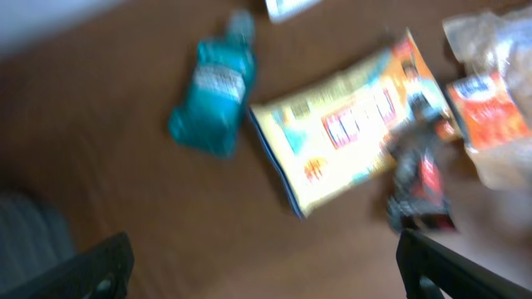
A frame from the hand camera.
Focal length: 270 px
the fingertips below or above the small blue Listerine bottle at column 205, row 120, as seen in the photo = Below.
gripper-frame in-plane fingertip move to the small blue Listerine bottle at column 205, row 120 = Left 7 centimetres and down 4 centimetres.
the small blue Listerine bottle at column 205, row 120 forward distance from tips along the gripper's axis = 24 centimetres.
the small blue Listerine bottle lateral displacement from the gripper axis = Left 7 centimetres.
